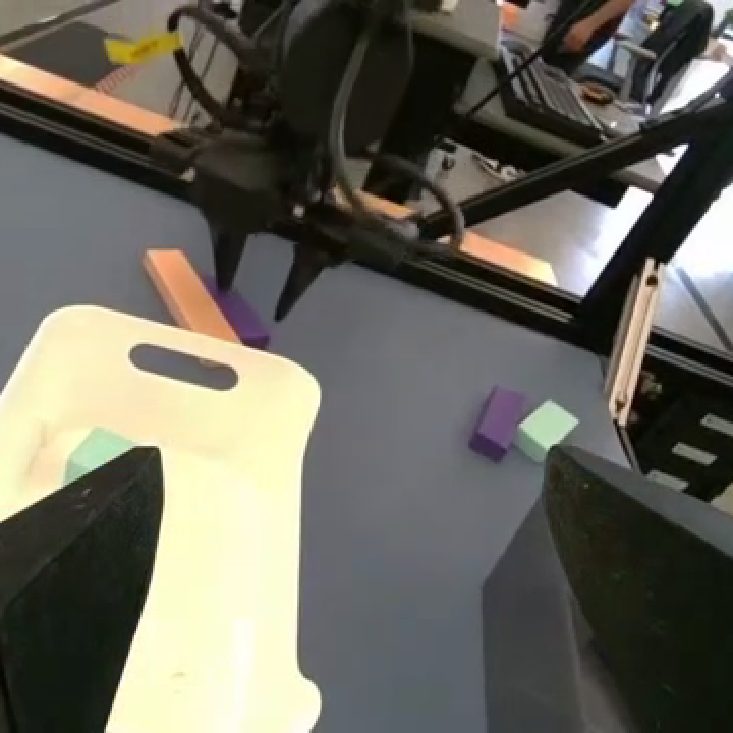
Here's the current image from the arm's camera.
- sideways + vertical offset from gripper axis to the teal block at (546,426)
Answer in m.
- The sideways and vertical offset from the gripper's axis to the teal block at (546,426) is 0.179 m right and 0.151 m down.
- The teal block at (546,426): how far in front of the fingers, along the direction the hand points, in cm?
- Moving straight along its axis, the tool tip reaches the level of the teal block at (546,426) after 35.5 cm.
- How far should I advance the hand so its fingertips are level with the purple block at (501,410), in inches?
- Depth-wise, along the approach, the purple block at (501,410) lies in front of the fingers by 14.1 in.
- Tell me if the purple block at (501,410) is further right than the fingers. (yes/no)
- Yes.
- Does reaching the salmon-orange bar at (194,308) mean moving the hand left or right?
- Horizontally, the salmon-orange bar at (194,308) is offset from the gripper to the left.
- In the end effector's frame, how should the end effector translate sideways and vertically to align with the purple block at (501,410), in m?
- To center the purple block at (501,410) on the tool axis, the gripper moves 0.145 m right and 0.139 m down.
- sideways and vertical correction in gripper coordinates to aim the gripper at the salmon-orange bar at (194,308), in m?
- The in-plane displacement from the gripper axis to the salmon-orange bar at (194,308) amounts to 0.081 m left and 0.062 m down.
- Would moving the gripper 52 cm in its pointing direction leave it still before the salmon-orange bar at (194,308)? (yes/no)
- No.
